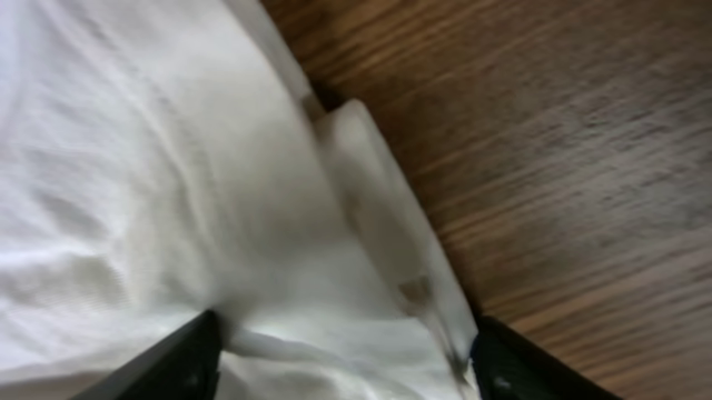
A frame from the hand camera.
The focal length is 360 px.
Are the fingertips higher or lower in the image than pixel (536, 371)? higher
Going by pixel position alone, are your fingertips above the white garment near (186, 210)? no
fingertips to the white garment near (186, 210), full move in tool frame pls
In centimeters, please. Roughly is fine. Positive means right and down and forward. (-4, -4, 0)
